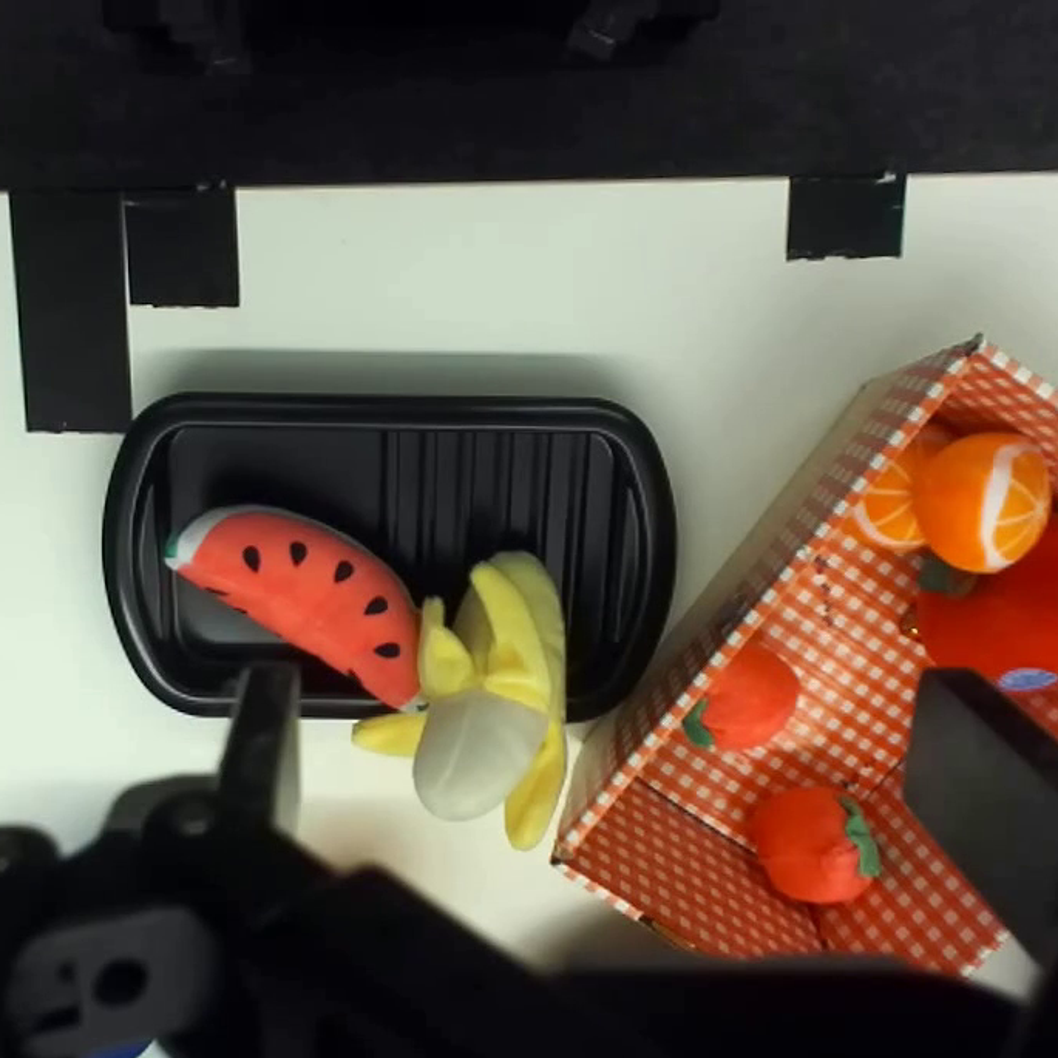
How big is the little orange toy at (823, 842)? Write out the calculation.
Physical span ≈ 5.0 cm
Edges: (764, 869), (865, 823)
Span in pixels = √((865 − 764)² + (869 − 823)²) = 111 px
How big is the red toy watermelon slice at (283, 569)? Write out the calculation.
Physical span ≈ 11.2 cm
Edges: (199, 517), (416, 651)
Span in pixels = √((416 − 199)² + (651 − 517)²) = 255 px
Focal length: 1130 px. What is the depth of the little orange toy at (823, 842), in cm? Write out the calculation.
Depth = focal length × physical span / span in pixels = 1130 × 5.0 / 111 = 50.9 cm
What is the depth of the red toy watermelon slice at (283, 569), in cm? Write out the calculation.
Depth = focal length × physical span / span in pixels = 1130 × 11.2 / 255 = 49.6 cm
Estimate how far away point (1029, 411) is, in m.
0.431
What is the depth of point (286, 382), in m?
0.518
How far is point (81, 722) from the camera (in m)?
0.571
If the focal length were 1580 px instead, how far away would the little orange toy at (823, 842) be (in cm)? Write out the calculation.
Depth = focal length × physical span / span in pixels = 1580 × 5.0 / 111 = 71.2 cm
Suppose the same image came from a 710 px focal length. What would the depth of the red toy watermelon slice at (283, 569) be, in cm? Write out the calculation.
Depth = focal length × physical span / span in pixels = 710 × 11.2 / 255 = 31.2 cm
